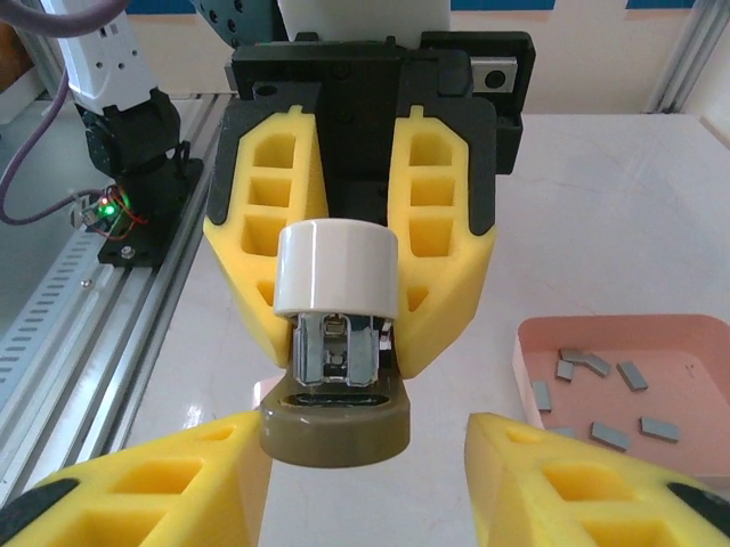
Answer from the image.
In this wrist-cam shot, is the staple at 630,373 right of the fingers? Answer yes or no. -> yes
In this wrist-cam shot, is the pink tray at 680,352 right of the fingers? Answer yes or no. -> yes
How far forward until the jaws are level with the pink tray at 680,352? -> 25.6cm along the approach axis.
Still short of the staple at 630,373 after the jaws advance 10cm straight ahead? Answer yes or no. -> yes
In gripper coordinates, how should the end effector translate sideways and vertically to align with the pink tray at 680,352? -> Move 27.9cm right and 16.9cm down.
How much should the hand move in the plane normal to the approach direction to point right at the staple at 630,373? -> The gripper should go 22.2cm right and 17.2cm down.
